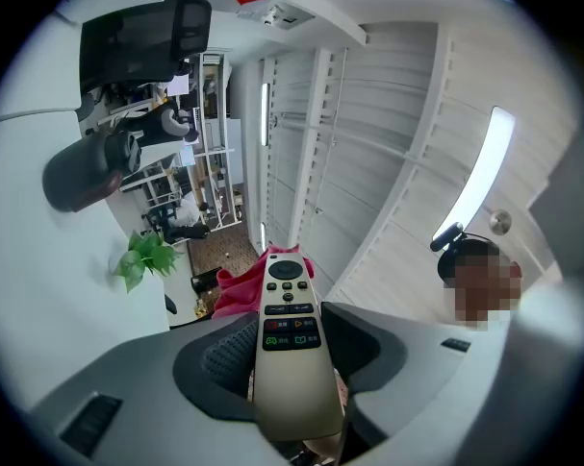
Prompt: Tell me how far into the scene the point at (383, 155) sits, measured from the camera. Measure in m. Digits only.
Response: 1.45

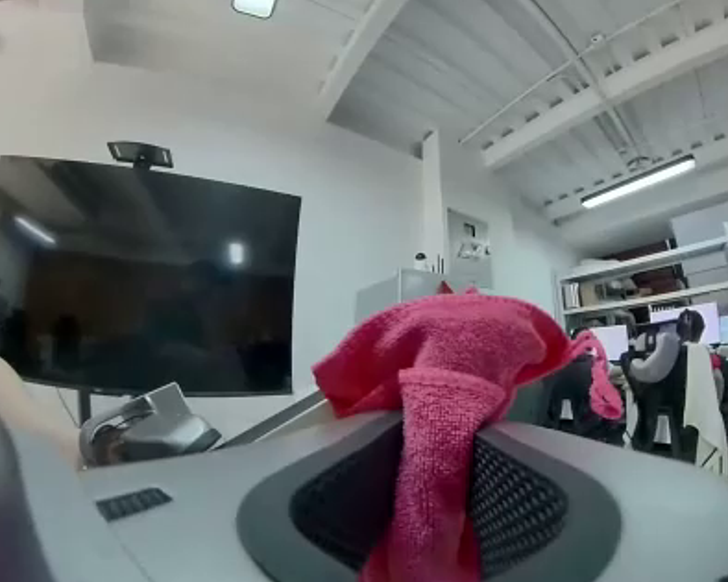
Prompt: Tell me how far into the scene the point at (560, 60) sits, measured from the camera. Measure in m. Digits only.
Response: 1.20

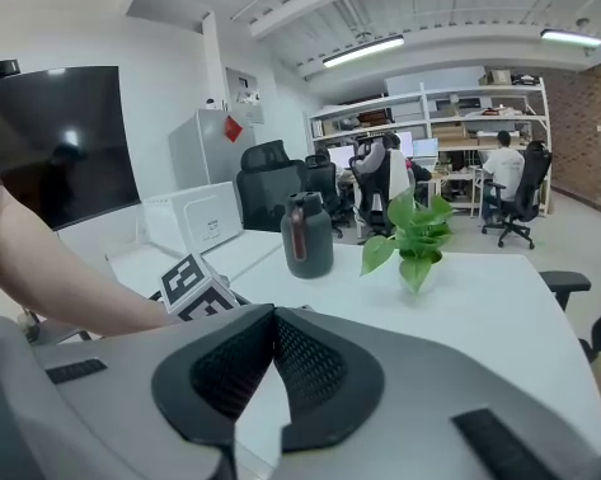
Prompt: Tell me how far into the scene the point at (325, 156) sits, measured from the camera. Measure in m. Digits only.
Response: 2.25

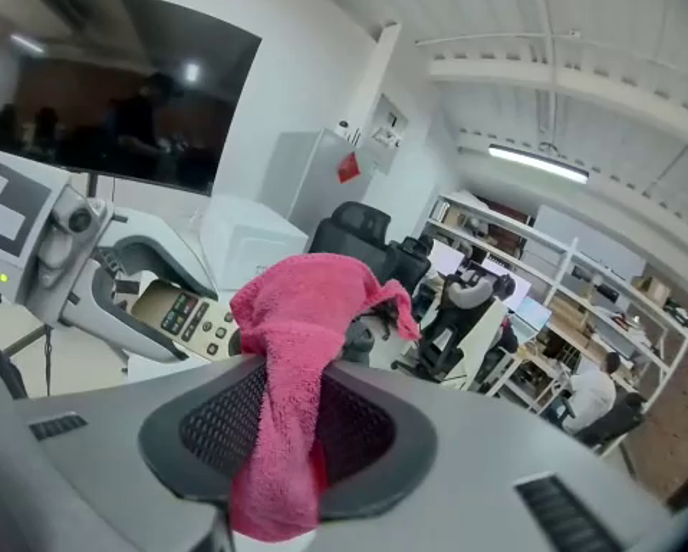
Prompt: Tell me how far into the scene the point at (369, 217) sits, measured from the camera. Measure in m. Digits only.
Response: 1.14

